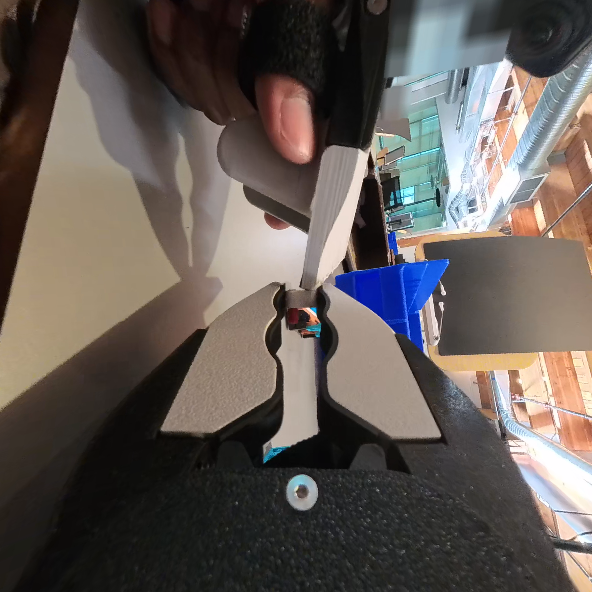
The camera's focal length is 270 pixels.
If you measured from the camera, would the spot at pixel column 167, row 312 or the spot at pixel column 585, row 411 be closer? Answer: spot at pixel column 167, row 312
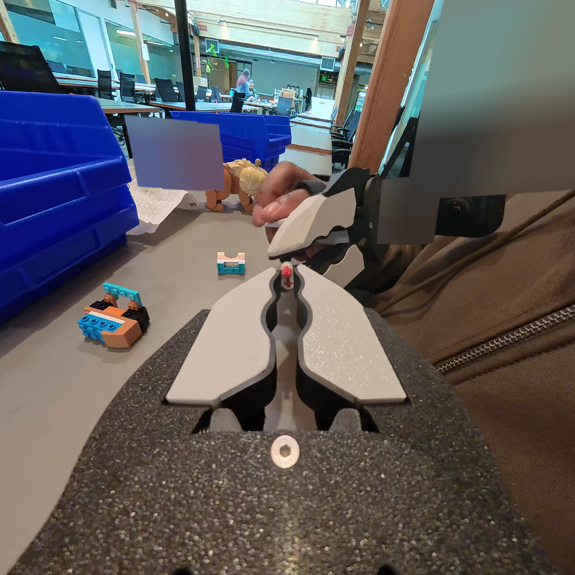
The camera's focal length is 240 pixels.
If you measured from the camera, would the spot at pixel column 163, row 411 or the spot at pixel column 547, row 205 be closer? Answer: spot at pixel column 163, row 411
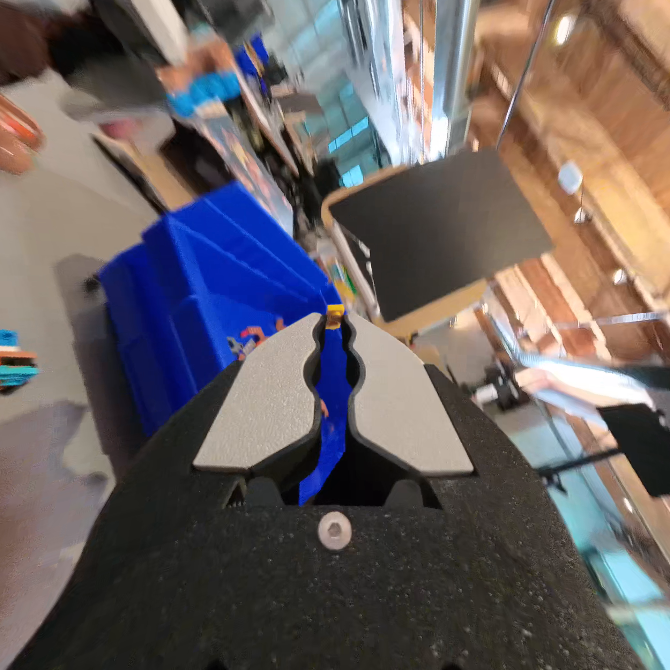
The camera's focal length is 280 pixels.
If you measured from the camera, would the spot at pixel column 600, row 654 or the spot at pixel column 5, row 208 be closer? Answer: spot at pixel column 600, row 654
